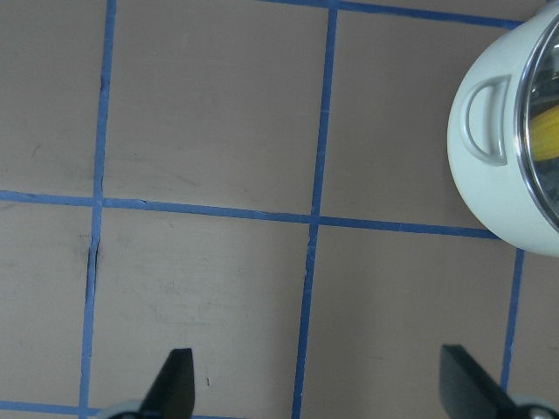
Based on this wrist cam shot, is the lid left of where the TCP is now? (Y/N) N
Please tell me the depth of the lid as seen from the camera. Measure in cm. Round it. 32 cm
